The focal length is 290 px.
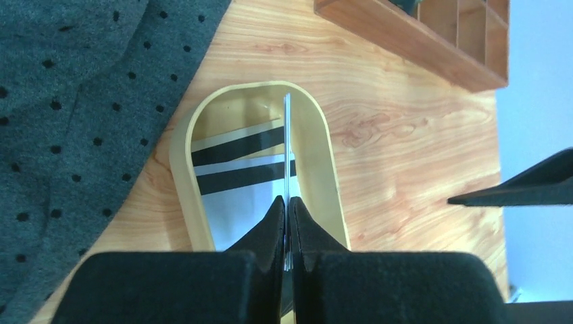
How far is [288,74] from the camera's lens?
24.0cm

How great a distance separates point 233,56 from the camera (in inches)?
8.25

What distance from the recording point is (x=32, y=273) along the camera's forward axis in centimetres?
12.6

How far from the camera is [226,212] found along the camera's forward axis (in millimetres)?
195

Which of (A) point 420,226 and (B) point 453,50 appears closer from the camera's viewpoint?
(B) point 453,50

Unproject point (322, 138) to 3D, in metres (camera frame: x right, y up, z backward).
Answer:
(0.022, 0.019, -0.210)

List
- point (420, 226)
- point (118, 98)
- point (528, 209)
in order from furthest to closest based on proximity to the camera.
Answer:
point (528, 209) → point (420, 226) → point (118, 98)

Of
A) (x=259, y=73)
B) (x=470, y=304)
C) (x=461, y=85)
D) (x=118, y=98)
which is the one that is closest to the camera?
(x=470, y=304)

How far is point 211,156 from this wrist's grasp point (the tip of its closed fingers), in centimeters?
7.0

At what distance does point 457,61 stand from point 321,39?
0.190 metres

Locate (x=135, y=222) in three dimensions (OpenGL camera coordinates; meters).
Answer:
(-0.092, -0.034, -0.170)

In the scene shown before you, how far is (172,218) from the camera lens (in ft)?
0.602

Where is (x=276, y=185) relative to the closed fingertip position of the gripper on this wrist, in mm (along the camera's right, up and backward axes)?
(-11, 3, -71)

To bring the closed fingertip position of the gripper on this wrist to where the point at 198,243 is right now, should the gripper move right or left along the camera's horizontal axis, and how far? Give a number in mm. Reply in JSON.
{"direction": "left", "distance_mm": 53}

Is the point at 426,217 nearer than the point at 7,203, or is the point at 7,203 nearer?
the point at 7,203

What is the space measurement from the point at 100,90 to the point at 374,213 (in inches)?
10.27

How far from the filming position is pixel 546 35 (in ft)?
1.646

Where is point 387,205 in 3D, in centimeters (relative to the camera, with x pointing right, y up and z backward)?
(10.6, -4.5, -32.3)

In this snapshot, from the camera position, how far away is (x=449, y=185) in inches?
16.31

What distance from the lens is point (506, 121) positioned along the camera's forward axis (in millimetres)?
565

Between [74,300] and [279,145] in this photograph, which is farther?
[279,145]

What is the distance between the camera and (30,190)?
128 mm

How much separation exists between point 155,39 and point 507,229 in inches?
27.72

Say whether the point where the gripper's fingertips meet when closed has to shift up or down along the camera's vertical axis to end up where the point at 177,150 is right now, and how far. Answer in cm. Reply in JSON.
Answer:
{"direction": "up", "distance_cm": 2.6}

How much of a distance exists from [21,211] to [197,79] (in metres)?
0.117

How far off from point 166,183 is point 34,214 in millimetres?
66
